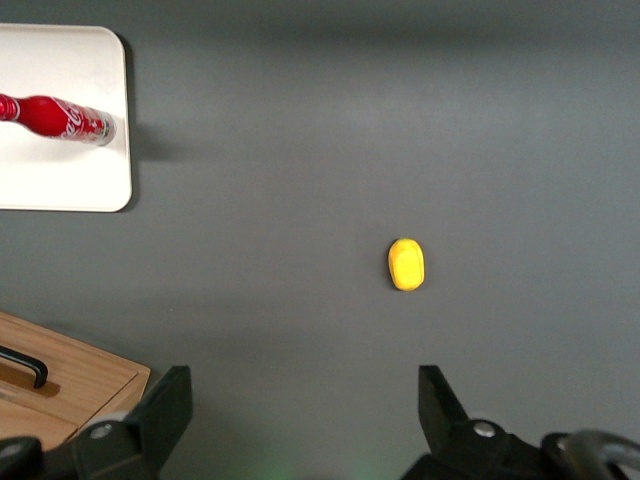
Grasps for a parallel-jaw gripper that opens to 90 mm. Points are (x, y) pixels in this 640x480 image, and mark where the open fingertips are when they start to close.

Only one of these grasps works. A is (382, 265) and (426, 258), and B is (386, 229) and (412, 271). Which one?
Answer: A

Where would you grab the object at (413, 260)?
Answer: [[381, 265], [426, 259]]

